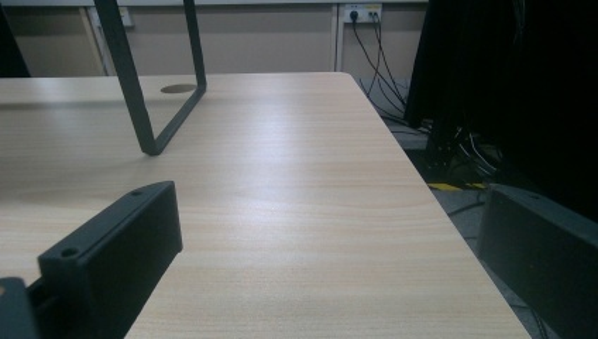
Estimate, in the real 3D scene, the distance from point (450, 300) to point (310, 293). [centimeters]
Best guess: 5.5 cm.
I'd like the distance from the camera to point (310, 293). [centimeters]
It's 12.5 cm away.
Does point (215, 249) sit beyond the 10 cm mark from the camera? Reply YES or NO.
YES
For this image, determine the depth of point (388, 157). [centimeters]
Estimated at 22.7 cm.
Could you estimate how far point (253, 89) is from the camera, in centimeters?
I'd say 39.7 cm.
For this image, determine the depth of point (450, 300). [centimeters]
About 12.0 cm from the camera.
